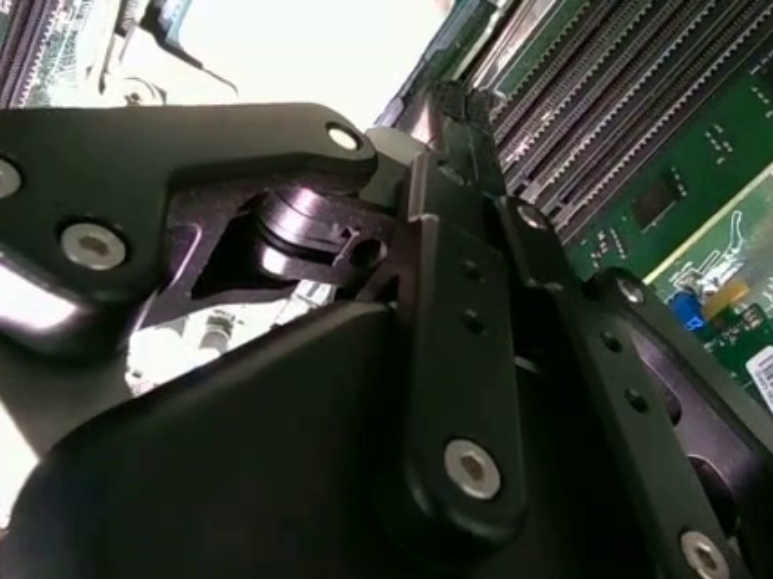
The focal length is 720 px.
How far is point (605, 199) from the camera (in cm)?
16.0
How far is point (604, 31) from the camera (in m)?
0.140
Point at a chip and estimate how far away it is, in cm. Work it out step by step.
Position in the image: (651, 204)
Edges: (635, 217), (676, 182)
Size in pixels = √((676 - 635)² + (217 - 182)²) = 54 px
True size ≈ 1.1 cm
Distance = focal length · true size / size in pixels = 720 · 1.1 / 54 = 14.7 cm
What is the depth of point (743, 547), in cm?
9.9
